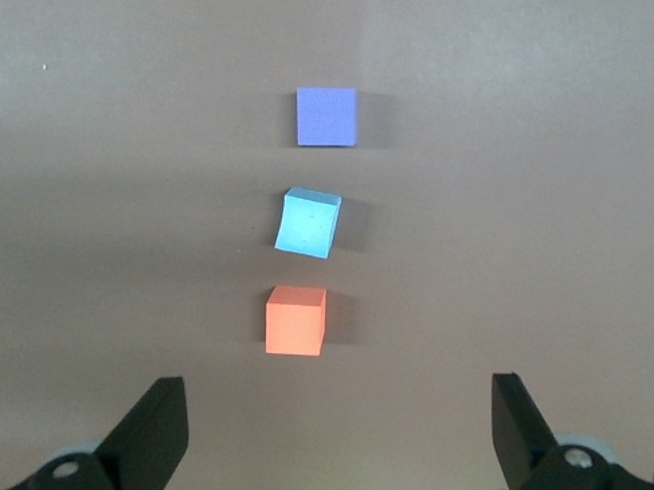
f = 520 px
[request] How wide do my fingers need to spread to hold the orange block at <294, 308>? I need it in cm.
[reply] About 6.7 cm
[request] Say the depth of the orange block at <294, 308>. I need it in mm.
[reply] About 585 mm
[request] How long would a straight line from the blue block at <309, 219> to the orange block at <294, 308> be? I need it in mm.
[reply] About 105 mm
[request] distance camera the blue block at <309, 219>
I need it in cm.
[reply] About 56.4 cm
